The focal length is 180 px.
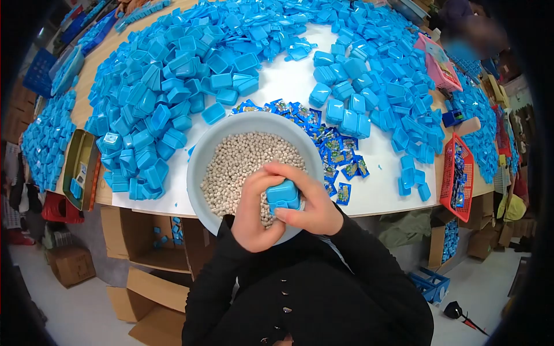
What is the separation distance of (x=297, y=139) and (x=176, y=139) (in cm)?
28.7

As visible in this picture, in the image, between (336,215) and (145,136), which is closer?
(336,215)

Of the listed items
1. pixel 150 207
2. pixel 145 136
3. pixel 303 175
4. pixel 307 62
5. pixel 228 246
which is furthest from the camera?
pixel 307 62

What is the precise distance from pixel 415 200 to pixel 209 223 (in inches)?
22.89

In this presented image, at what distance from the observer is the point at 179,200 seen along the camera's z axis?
406mm

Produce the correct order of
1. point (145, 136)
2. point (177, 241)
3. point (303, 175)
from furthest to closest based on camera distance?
1. point (177, 241)
2. point (145, 136)
3. point (303, 175)

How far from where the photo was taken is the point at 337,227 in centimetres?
24.3

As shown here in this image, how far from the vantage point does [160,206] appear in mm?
401

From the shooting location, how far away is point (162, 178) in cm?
39.8

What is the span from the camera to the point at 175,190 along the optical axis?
1.344ft

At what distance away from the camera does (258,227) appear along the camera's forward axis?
237 millimetres

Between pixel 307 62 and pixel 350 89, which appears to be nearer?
pixel 350 89

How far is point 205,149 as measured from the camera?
33.4 centimetres

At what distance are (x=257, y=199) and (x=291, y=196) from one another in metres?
0.043

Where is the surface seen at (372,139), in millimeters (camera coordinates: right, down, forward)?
(284, -99, 434)

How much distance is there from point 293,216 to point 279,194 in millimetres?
34

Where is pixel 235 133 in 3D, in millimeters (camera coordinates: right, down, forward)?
(-78, -91, 379)

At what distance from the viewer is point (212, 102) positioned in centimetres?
43.7

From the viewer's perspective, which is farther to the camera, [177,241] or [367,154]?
[177,241]

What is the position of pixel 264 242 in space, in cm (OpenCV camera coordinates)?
(-0.9, 9.7, 24.2)

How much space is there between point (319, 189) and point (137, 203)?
47.8 centimetres

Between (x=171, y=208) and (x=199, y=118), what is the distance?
0.248 m

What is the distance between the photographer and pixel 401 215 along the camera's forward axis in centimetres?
84.8
